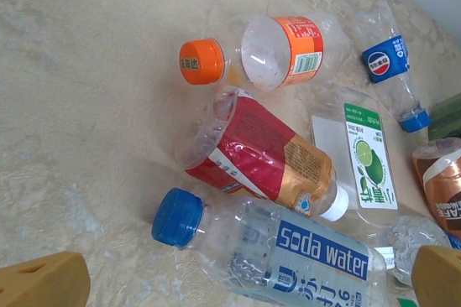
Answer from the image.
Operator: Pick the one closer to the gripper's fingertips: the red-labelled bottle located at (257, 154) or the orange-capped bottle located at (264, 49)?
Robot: The red-labelled bottle.
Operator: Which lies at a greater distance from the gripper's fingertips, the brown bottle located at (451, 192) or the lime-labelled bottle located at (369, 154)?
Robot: The brown bottle.
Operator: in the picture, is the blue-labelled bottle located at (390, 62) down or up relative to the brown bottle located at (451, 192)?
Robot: Up.
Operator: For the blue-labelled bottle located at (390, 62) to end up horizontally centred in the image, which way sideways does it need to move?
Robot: Left.
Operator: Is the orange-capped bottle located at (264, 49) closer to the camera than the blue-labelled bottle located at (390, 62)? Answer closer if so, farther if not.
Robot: Closer.
